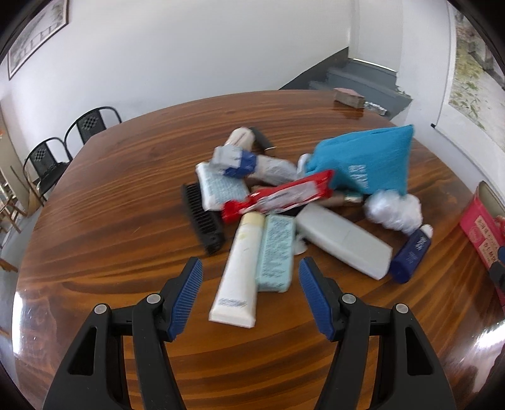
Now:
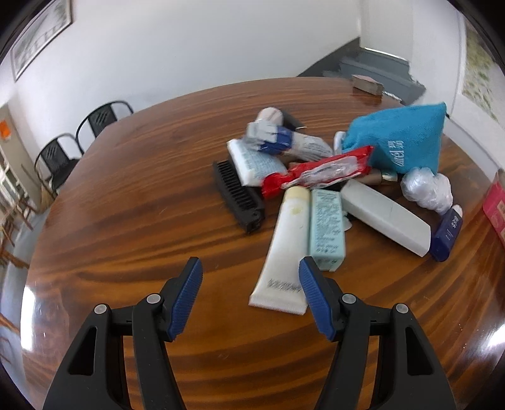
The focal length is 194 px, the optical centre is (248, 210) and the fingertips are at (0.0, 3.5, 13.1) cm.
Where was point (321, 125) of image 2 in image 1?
[294, 144]
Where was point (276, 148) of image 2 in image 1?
[239, 173]
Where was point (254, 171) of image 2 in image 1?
[215, 197]
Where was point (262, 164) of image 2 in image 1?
[224, 190]
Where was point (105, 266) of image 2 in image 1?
[86, 278]
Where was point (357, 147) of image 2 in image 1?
[317, 171]
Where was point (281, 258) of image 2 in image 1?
[233, 280]
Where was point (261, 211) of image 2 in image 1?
[220, 235]
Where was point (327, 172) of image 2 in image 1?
[283, 198]
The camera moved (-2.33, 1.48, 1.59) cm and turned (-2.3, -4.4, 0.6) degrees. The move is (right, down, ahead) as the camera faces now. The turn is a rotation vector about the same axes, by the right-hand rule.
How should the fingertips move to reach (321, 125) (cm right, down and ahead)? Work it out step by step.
In image 1: (294, 144)
Lens distortion: too large to triangulate
Depth by eye ≈ 28.3 cm
Right of the camera ≈ 12.1 cm
Down from the camera ≈ -14.1 cm
Offset = (right, down, depth) - fingertips = (12.1, -14.1, 28.3) - (0.0, 3.5, 13.1) = (12.1, -17.6, 15.2) cm
Between the fingers? no
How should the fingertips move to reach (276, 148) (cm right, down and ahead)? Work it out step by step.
In image 1: (239, 173)
Lens distortion: small
With the camera's turn undone = (239, 173) rotated by (2.3, 4.4, -0.6) degrees = (253, 165)
Disparity in x = 253 - 276 = -23 px
Pixels from centre = 253 - 248 = 5 px
Depth = (focal length × move right - pixels from centre × move ahead) / disparity = (194 × (-2.33) - 5 × 1.59) / (-23) = (-452.02 - 7.95) / (-23) = -459.97 / (-23) = 20.0 cm
Right of the camera ≈ 2.9 cm
Down from the camera ≈ -6.7 cm
Offset = (right, down, depth) - fingertips = (2.9, -6.7, 20.0) - (0.0, 3.5, 13.1) = (2.9, -10.2, 6.9) cm
Between the fingers? no
